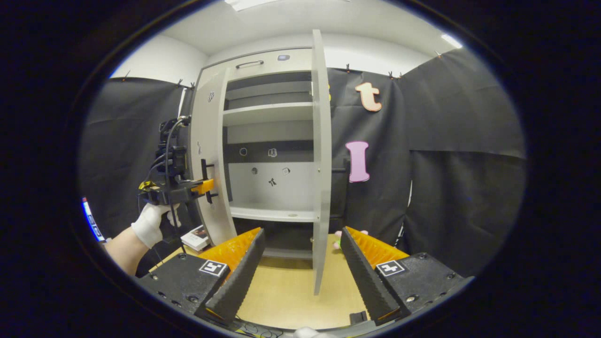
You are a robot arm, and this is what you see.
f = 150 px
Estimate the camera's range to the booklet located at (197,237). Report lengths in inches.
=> 6.8 inches.
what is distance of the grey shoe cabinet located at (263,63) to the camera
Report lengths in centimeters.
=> 11.7 centimeters.
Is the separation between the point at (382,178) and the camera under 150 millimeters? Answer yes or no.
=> No.
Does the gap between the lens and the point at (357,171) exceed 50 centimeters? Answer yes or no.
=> No.
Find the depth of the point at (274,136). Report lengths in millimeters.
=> 223 millimeters.
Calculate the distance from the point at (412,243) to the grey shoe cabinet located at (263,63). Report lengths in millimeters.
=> 467 millimeters.
